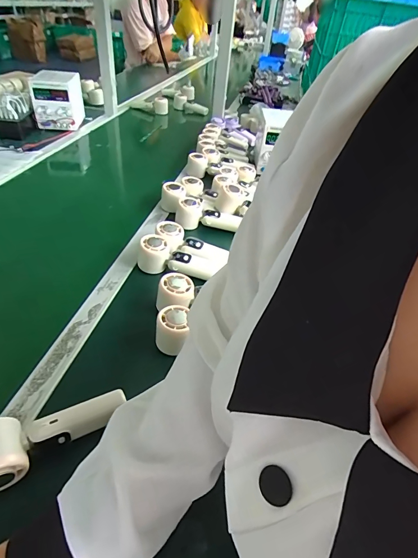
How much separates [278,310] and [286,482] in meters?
0.09

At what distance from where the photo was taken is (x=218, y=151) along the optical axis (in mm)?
1026

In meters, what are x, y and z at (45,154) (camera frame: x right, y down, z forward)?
(-0.499, -0.380, 1.022)

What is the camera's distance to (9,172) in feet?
2.93

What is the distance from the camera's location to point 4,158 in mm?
935

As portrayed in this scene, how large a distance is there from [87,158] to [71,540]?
1.21 metres

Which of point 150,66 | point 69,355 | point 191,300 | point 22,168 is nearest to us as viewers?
point 69,355

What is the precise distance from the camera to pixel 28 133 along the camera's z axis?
1.08 metres

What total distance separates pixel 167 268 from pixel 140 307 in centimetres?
10.6

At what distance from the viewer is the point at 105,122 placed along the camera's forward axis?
130.7cm

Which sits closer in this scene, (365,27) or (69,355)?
(69,355)

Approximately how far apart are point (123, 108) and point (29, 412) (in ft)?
4.55

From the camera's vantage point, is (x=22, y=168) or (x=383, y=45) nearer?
(x=383, y=45)

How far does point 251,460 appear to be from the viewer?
18.9 cm

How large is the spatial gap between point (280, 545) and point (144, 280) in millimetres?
507

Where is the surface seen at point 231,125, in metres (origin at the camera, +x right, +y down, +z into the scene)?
(0.083, -0.574, 1.249)

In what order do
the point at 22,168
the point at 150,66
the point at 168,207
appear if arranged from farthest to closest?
the point at 150,66 > the point at 22,168 > the point at 168,207

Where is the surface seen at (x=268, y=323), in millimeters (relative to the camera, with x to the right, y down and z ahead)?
(33, 24, 185)

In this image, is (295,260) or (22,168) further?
(22,168)

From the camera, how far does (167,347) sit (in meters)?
0.48

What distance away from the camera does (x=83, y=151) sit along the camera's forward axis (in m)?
1.19

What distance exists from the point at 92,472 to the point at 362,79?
0.34 meters

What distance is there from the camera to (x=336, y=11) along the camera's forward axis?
3.420ft
